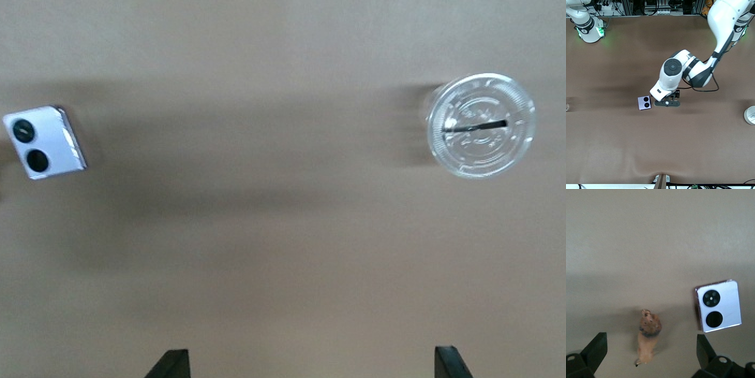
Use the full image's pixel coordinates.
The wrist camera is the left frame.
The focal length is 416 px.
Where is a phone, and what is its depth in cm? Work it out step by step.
Location: (42, 143)
Endpoints: (31, 109), (58, 174)
Size in pixels = √((58 - 31)² + (174 - 109)²) = 70 px
Physical size ≈ 8.5 cm
Depth = focal length · physical size / size in pixels = 416 · 8.5 / 70 = 50.5 cm
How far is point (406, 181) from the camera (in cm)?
54.6
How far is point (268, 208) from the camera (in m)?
0.57
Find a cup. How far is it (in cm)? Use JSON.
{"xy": [479, 125], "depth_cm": 38.2}
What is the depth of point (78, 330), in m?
0.65
